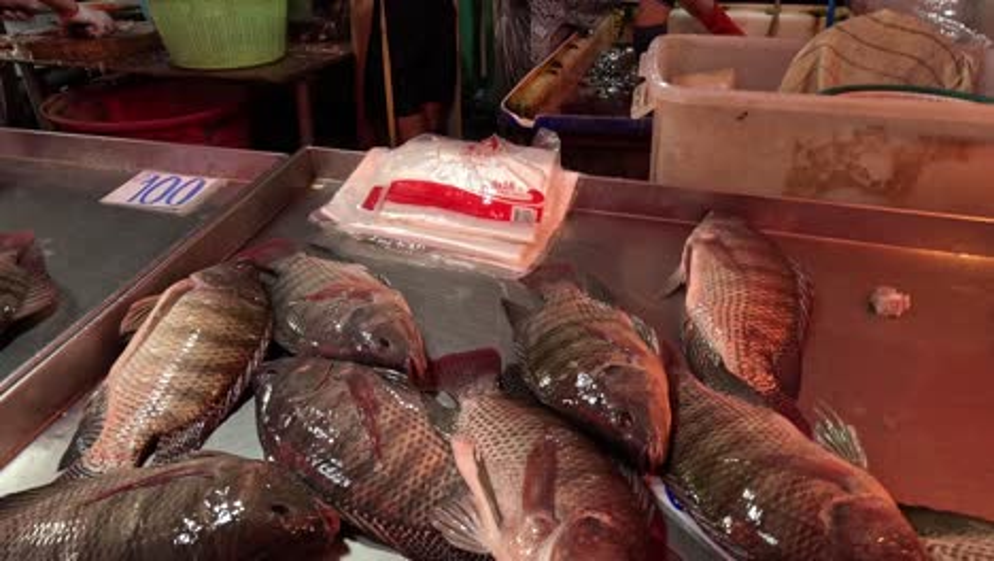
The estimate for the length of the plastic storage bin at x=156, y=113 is 0.37 m.
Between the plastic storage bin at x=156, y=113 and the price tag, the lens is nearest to the price tag.
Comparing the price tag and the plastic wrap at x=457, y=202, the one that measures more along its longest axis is the plastic wrap.
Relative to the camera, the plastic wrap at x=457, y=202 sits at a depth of 1.36 m.
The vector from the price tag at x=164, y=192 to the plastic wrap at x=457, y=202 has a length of 0.40 m.
